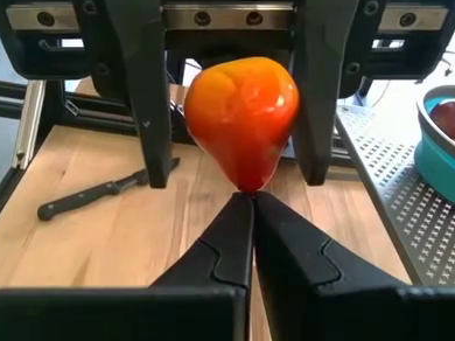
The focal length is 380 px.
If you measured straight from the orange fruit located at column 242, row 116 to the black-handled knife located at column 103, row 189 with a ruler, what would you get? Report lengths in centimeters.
46.0 centimeters
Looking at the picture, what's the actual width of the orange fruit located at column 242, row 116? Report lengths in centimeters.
3.0 centimeters
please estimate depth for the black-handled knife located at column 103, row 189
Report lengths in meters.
0.517 meters
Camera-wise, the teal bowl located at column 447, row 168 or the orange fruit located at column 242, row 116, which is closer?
The orange fruit
